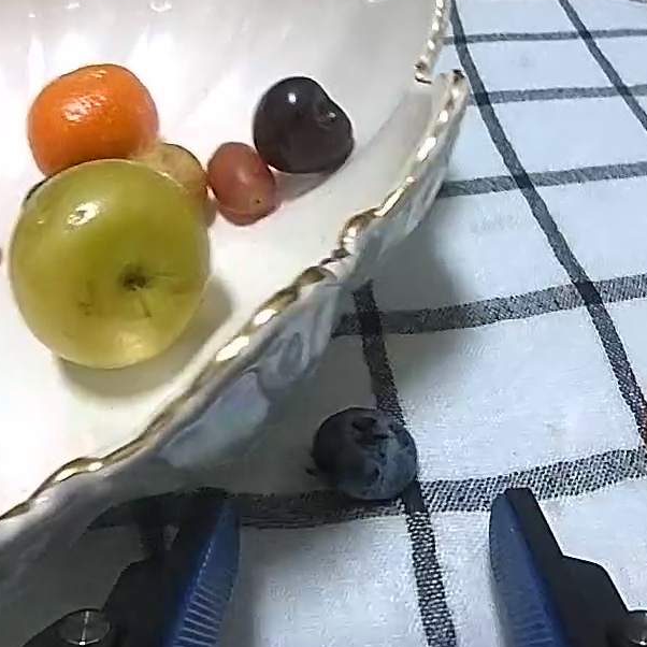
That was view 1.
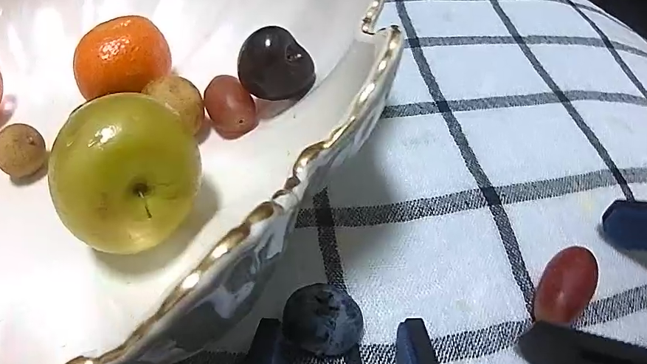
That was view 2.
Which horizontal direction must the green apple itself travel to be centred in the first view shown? right
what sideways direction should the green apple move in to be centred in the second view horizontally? right
